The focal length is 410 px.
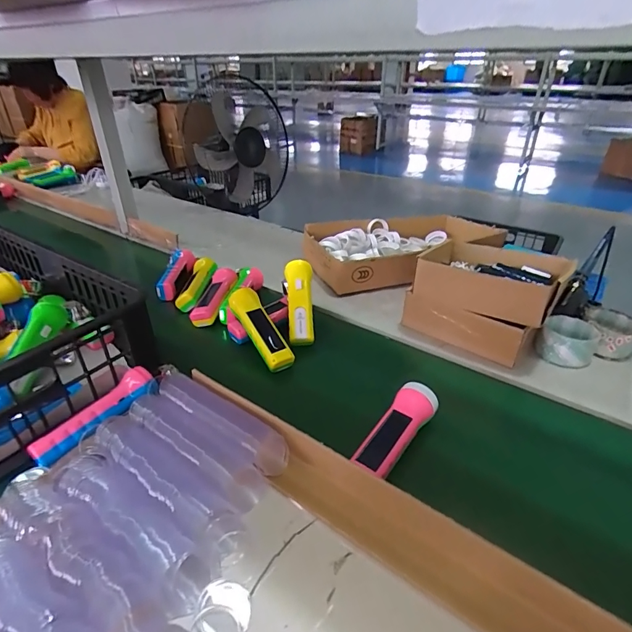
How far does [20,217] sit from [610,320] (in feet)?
5.167

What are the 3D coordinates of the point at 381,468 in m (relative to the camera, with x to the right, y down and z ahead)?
(0.073, 0.171, 0.459)

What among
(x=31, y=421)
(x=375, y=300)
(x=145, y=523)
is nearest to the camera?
(x=145, y=523)

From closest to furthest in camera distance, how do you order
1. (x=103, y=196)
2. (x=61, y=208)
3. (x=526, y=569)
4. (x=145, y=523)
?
(x=526, y=569)
(x=145, y=523)
(x=61, y=208)
(x=103, y=196)

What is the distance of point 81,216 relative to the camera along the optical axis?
1152mm

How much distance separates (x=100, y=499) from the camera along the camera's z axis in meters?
0.421

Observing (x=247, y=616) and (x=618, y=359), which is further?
(x=618, y=359)

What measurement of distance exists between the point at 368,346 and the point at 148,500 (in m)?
0.415

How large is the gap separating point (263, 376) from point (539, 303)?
17.73 inches

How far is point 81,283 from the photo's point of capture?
65.9cm

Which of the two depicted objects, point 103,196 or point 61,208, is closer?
point 61,208

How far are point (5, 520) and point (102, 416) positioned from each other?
132 millimetres

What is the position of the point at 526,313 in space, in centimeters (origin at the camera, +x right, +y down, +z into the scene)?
(31.0, -0.3, 60.1)

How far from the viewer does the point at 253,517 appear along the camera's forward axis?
438mm

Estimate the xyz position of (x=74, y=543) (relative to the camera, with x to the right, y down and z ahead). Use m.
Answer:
(-0.220, 0.208, 0.374)

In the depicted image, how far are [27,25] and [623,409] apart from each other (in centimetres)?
78.2

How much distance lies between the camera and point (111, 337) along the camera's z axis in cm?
66.8

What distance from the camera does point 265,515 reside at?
439 millimetres

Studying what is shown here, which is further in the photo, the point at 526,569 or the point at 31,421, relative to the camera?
the point at 31,421

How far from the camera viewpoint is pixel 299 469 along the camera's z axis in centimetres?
48.4

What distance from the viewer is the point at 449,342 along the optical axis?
0.699 m

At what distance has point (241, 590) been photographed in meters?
0.371

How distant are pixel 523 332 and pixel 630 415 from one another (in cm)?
17.1
